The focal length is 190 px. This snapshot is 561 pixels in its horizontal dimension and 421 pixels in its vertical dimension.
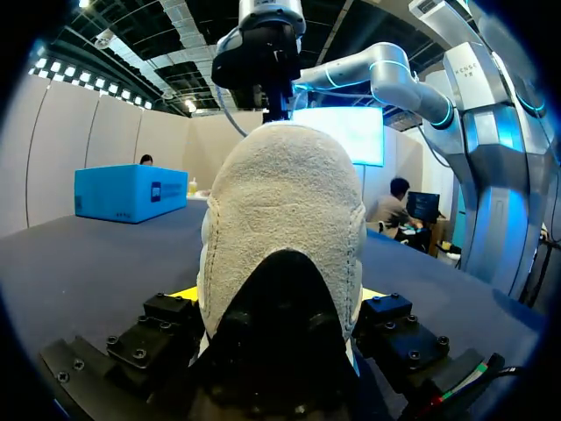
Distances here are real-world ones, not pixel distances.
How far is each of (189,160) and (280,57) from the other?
2729 millimetres

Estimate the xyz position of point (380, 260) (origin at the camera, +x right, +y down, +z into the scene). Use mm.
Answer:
(170, 76, 271)

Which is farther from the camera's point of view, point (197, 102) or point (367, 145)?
point (197, 102)

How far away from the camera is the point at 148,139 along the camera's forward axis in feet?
6.315

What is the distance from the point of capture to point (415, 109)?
13.87 inches

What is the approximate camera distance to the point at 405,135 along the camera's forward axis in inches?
84.70

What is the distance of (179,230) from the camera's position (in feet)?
1.152

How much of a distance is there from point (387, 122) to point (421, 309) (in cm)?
438.6

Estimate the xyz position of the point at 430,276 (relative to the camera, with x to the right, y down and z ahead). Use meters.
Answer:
(0.225, 0.092, 0.195)

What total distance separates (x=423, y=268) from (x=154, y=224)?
551mm

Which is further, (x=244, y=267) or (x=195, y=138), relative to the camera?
(x=195, y=138)

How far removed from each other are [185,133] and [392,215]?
9.885 ft

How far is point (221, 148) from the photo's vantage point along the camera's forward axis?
237.3 centimetres

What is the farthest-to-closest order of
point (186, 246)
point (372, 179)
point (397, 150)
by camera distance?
point (397, 150)
point (372, 179)
point (186, 246)

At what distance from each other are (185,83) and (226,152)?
3.388 meters

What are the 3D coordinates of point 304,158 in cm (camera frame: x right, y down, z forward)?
(0.8, -1.8, 5.8)

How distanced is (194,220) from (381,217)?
1.833m

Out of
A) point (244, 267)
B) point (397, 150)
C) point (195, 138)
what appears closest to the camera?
point (244, 267)

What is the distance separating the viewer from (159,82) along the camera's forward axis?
3091mm

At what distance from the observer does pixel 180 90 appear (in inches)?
149.86

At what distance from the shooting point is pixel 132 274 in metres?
0.149

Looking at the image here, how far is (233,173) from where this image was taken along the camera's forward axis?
61 mm

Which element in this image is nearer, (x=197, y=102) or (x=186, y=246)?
(x=186, y=246)
